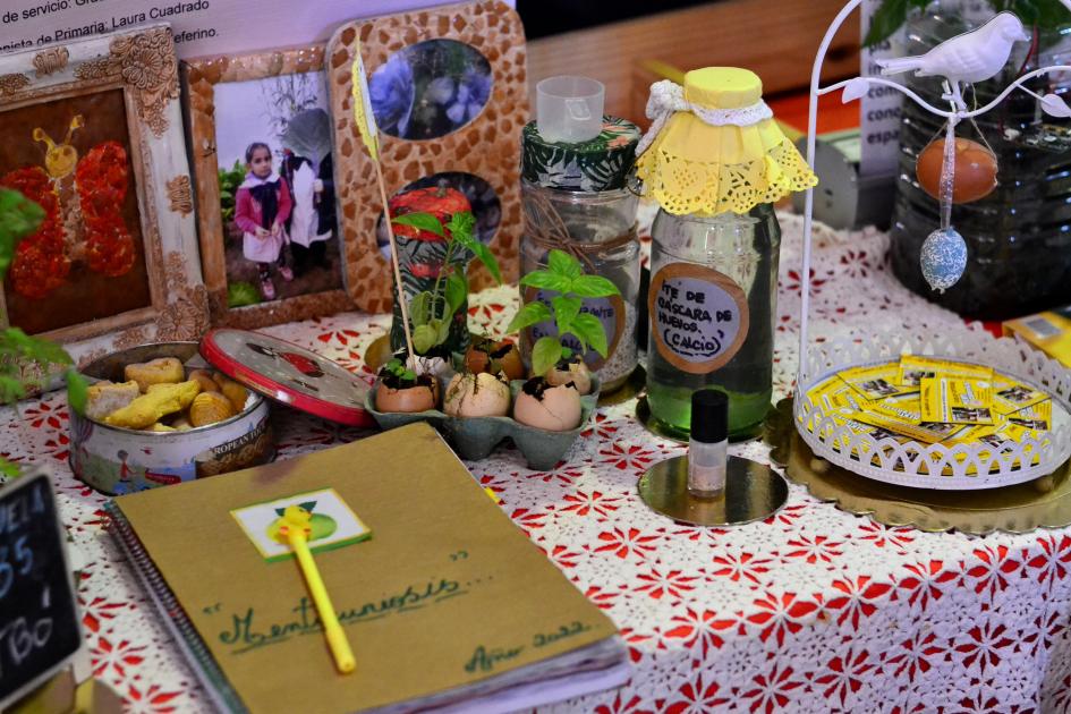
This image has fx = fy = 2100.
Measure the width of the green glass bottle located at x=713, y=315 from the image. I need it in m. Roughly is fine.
0.09 metres.
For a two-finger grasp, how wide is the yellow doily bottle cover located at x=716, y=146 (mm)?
123 millimetres.
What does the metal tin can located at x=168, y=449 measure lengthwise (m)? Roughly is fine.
0.14 metres.
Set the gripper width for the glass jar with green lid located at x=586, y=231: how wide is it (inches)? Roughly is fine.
3 inches.
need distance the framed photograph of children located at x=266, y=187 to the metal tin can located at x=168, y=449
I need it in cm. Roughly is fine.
28 centimetres.
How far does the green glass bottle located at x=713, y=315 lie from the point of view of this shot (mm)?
1480 millimetres.
